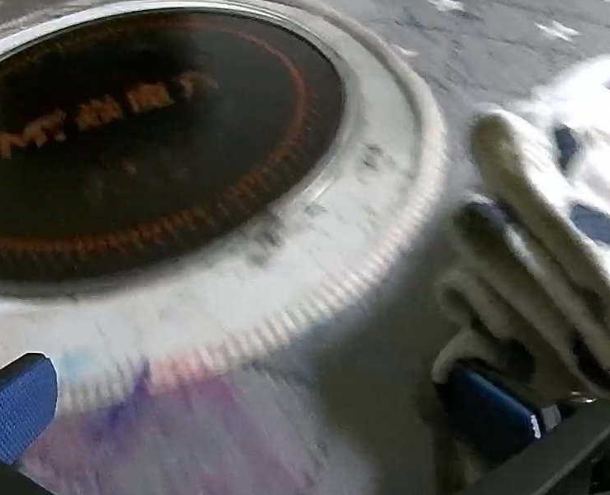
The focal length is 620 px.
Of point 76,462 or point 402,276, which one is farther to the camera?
point 402,276

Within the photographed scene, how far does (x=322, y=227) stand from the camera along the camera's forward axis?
21.8cm

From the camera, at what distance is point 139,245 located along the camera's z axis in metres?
0.22

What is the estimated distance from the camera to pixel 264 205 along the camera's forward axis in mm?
228

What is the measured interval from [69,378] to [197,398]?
41 mm

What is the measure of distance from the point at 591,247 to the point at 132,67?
0.25 metres

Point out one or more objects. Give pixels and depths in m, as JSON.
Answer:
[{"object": "hob", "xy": [118, 150], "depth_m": 0.258}]

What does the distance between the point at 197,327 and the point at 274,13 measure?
22.9cm

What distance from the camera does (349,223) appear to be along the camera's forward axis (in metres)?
0.22

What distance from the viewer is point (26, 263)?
211 millimetres

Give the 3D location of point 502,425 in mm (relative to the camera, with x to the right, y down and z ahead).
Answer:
(38, 34, 110)

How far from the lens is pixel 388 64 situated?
11.71 inches

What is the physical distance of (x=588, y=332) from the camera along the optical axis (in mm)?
137

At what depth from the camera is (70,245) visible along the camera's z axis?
218 millimetres

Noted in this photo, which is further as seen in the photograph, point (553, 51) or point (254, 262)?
point (553, 51)

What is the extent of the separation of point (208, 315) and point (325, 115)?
11.9 centimetres

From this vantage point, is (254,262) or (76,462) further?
(254,262)

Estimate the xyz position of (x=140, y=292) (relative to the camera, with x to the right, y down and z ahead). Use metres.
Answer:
(-0.054, 0.015, 0.200)
